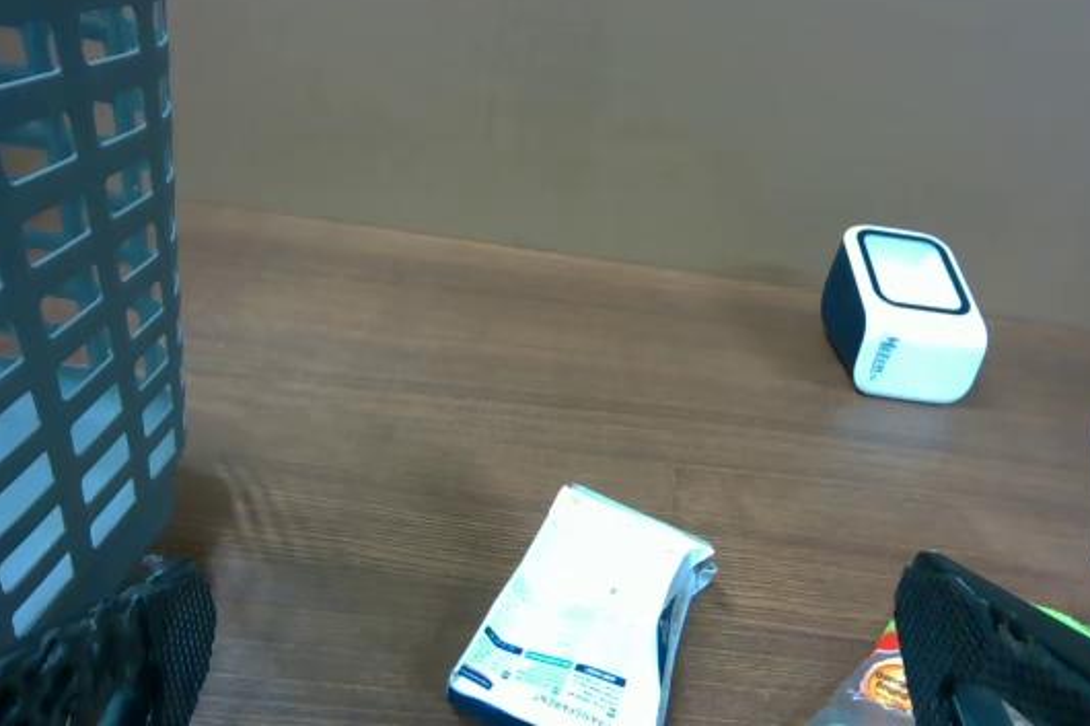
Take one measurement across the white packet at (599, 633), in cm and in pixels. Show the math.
True size ≈ 7.3 cm
Endpoints: (504, 590), (673, 666)
Size in pixels = √((673 − 504)² + (666 − 590)²) = 185 px
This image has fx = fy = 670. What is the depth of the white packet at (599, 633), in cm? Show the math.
Depth = focal length × true size ÷ size in pixels = 670 × 7.3 ÷ 185 = 26.4 cm
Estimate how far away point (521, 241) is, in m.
0.624
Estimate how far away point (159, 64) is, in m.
0.217
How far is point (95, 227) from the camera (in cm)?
19.9
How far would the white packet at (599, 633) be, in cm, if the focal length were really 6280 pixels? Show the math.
Depth = focal length × true size ÷ size in pixels = 6280 × 7.3 ÷ 185 = 247.8 cm
